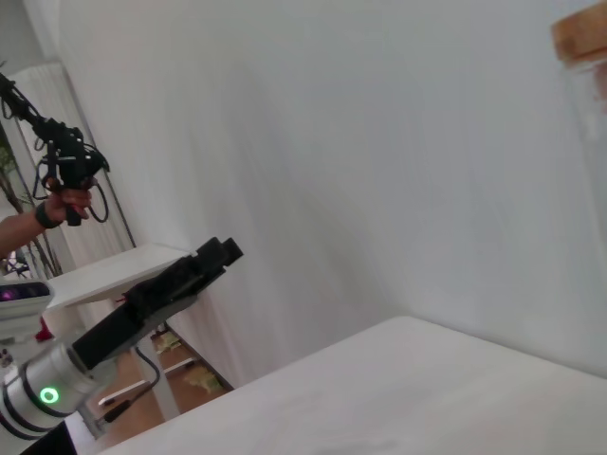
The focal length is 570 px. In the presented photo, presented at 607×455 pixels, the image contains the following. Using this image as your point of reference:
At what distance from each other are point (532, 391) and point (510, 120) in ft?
0.947

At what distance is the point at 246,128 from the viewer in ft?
3.933

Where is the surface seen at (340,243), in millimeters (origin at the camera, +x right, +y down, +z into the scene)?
(55, 25, 1006)

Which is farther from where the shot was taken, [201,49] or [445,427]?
[201,49]

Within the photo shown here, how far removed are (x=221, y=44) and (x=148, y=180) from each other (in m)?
1.090

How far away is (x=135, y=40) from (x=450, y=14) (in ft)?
4.232

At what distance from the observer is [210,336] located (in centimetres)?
217.2

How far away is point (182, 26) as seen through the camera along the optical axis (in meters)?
1.311

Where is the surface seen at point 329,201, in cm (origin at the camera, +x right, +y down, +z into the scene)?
(3.4, -4.7, 98.7)

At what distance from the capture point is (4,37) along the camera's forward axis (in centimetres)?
318.1

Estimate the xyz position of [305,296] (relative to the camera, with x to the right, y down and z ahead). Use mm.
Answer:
(-8, 144, 1226)

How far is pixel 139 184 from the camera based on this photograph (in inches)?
90.90

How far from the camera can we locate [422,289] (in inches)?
33.05

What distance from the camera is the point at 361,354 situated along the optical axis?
0.828 m

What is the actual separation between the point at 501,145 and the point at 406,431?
0.321 metres

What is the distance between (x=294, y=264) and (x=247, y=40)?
46.3 centimetres

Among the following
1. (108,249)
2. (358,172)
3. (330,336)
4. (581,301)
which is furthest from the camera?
(108,249)

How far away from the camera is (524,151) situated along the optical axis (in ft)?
1.938

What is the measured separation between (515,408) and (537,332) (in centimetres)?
10.5

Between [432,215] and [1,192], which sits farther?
[1,192]

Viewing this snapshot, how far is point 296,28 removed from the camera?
89.2 centimetres

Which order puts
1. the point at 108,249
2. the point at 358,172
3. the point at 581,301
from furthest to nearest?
the point at 108,249 → the point at 358,172 → the point at 581,301

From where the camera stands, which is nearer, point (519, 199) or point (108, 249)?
point (519, 199)
